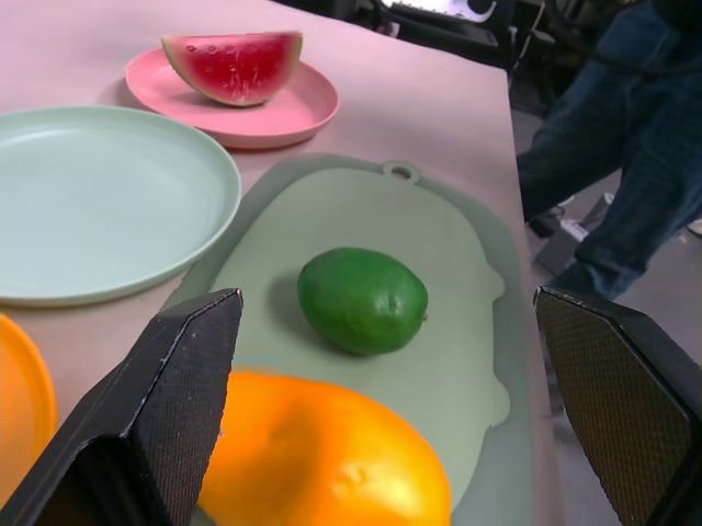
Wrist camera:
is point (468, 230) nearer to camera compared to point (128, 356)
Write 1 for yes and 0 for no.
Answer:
0
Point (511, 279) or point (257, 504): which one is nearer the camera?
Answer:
point (257, 504)
